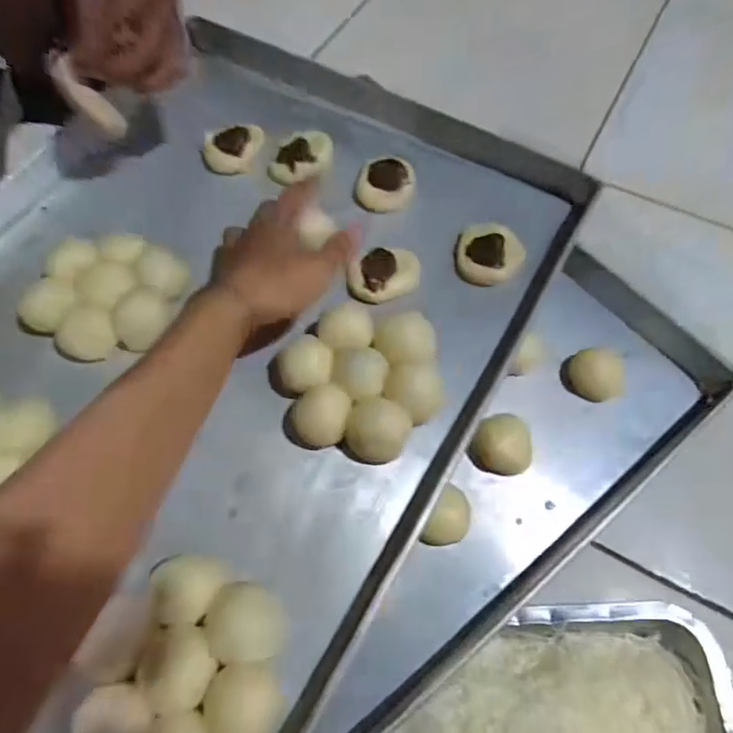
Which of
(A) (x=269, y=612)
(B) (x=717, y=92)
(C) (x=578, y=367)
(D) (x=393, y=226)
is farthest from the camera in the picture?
(B) (x=717, y=92)

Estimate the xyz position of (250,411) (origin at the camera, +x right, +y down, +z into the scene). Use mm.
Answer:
(-85, 33, 398)

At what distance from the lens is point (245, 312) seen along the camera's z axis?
329mm

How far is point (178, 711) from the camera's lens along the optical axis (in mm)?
295

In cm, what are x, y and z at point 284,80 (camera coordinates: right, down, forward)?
(-8.2, -28.5, 54.4)

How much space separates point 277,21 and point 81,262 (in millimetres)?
459

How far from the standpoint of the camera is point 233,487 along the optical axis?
376mm

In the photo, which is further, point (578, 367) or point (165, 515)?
point (578, 367)

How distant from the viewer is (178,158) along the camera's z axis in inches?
20.62

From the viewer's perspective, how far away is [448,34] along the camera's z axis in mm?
709

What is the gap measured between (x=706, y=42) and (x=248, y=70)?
0.733m

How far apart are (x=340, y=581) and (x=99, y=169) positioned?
429 mm

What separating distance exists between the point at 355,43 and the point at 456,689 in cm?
74.4

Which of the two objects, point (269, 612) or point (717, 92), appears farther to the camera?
point (717, 92)

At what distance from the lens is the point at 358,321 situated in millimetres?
402

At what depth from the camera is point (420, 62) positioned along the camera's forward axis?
73.1 cm

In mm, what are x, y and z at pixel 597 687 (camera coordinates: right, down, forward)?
(160, 222, 378)

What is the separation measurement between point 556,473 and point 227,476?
24.4 centimetres

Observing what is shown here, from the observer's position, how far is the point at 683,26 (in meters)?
0.852

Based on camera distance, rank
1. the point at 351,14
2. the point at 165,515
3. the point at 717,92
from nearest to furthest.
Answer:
1. the point at 165,515
2. the point at 351,14
3. the point at 717,92

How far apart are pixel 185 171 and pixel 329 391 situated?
288 millimetres

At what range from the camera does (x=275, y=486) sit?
380 mm
